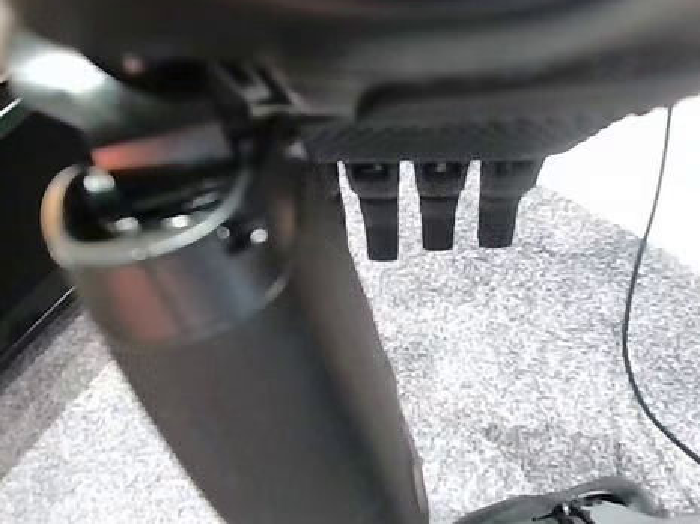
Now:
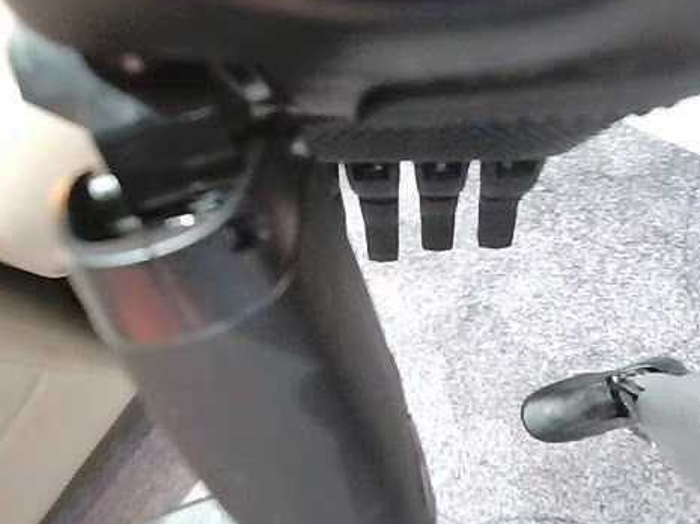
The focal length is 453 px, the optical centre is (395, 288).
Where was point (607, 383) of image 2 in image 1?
[556, 515]
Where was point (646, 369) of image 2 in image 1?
[602, 497]
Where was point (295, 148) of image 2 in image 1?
on the gripper
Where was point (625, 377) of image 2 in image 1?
[578, 507]
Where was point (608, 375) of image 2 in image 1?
[557, 503]
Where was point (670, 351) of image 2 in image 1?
[624, 470]
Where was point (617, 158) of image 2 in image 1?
[559, 233]
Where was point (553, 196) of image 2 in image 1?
[488, 266]
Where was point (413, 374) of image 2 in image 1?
hidden
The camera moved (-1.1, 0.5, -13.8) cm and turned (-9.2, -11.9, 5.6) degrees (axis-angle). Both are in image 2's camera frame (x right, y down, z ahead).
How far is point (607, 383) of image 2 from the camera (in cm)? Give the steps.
Same point in image 1: (556, 515)
Lens distortion: small
With the camera's turn undone = (556, 515) rotated by (9.2, 11.9, -5.6) degrees = (677, 427)
Shift in x = 677 − 607 = 70 px
Pixels from centre = 677 − 395 = 282 px
Depth = (focal length × move right − pixels from centre × move ahead) ÷ shift = (453 × (-1.1) − 282 × (-13.8)) ÷ 70 = (-498.3 − (-3891.6)) ÷ 70 = 3393.3 ÷ 70 = 48.5 cm
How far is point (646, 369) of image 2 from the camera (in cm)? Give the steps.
Same point in image 1: (602, 497)
Lens distortion: small
With the camera's turn undone = (602, 497) rotated by (9.2, 11.9, -5.6) degrees = (731, 408)
Shift in x = 731 − 646 = 85 px
Pixels from centre = 731 − 395 = 336 px
Depth = (focal length × move right − pixels from centre × move ahead) ÷ shift = (453 × (-1.1) − 336 × (-13.8)) ÷ 85 = (-498.3 − (-4636.8)) ÷ 85 = 4138.5 ÷ 85 = 48.7 cm
